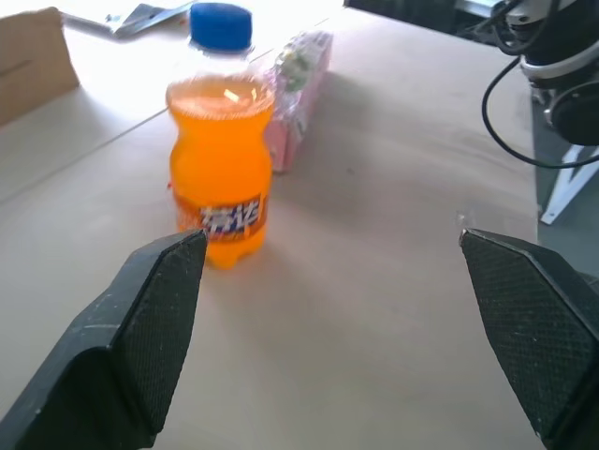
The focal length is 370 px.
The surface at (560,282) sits 7 centimeters from the camera.
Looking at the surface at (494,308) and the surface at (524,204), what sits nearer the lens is the surface at (494,308).
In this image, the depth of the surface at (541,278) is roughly 7 centimeters.
